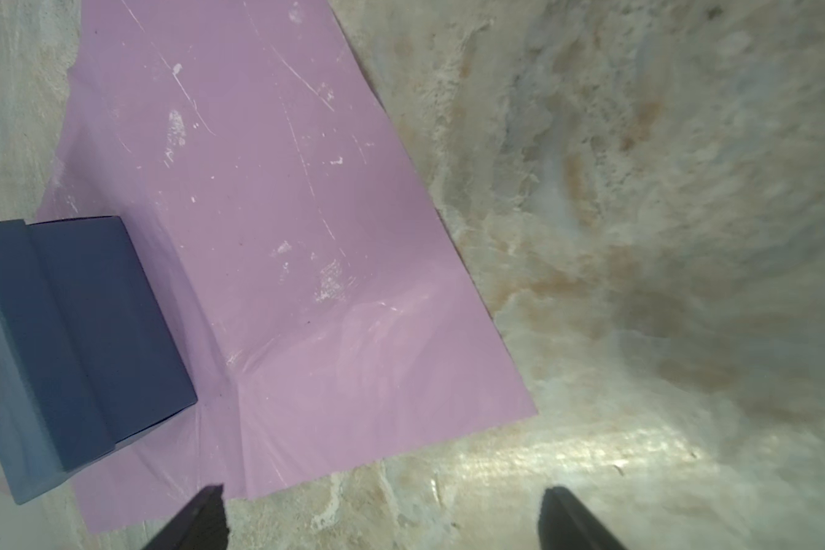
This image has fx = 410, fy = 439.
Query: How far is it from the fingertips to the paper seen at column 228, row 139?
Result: 16.7cm.
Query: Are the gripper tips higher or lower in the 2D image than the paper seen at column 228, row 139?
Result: Lower.
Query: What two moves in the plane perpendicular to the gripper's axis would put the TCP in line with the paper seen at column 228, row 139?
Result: Left: 7.1cm, up: 5.2cm.
